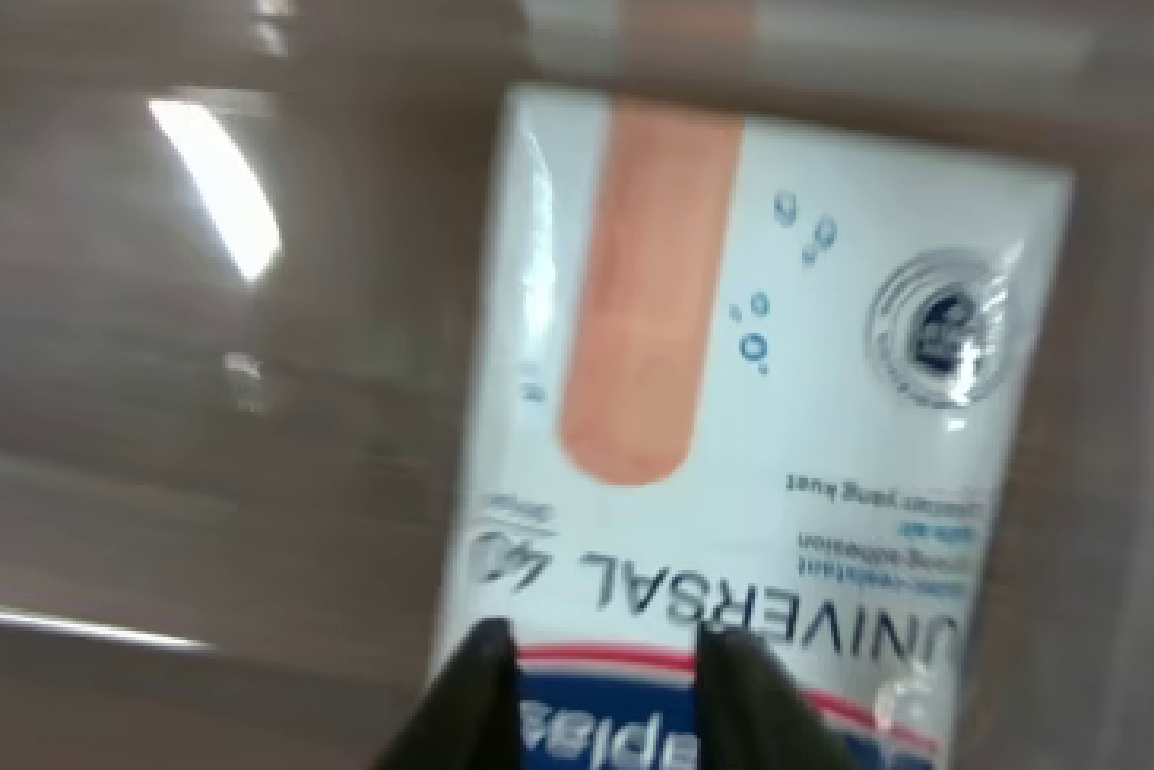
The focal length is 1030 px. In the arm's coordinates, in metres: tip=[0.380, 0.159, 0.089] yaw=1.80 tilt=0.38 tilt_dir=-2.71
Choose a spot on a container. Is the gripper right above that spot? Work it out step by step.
Container: at (55, 394)
Going straight down, the gripper lands at: (665, 506)
Gap right in the image ≈ -0.130 m
Gap up in the image ≈ 0.006 m
Image right, in the arm's axes = (cos(yaw), sin(yaw)) = (cos(1.80), sin(1.80)) = (-0.227, 0.974)
Image up, in the arm's axes = (-sin(yaw), cos(yaw)) = (-0.974, -0.227)
Move = gap right · image right + gap up · image up = -0.130 · (-0.227, 0.974) + 0.006 · (-0.974, -0.227) = (0.024, -0.128) m
New position = tip + move = (0.380, 0.159) + (0.024, -0.128) = (0.404, 0.031) m
Distance to move = √(0.024² + (-0.128)²) = 0.130 m
Lined up (within 0.02 m)? 0.130 ≥ 0.02, so no
